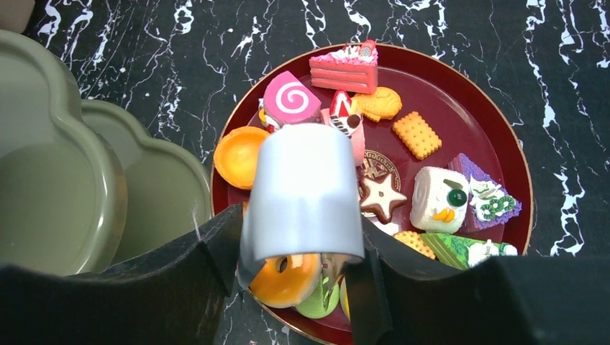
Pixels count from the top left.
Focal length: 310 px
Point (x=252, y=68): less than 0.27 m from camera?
Nope
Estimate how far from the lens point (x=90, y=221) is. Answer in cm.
17.8 cm.
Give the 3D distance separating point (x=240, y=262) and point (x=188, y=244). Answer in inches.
Just about 1.5 in.
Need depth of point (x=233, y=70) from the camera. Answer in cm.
The depth is 36.4 cm.
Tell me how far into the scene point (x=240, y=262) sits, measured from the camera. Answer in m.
That's 0.128 m.
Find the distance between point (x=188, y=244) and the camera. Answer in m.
About 0.094 m.
